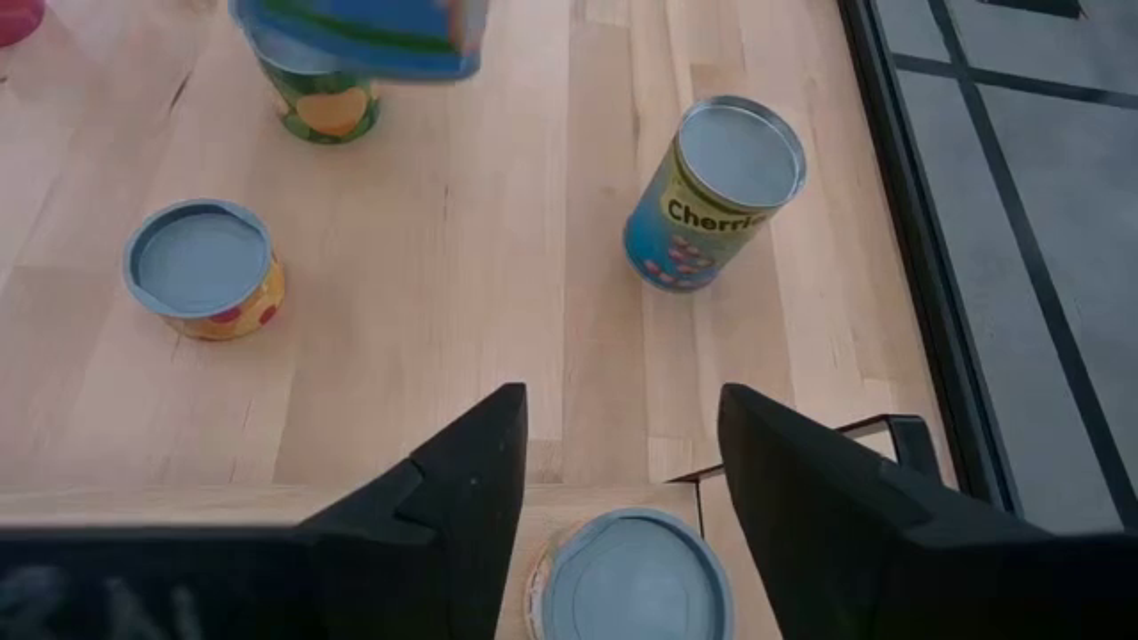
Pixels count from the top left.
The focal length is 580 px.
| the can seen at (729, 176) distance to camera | 27.8 cm |
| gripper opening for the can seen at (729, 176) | 6.0 cm |
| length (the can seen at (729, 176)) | 11.3 cm |
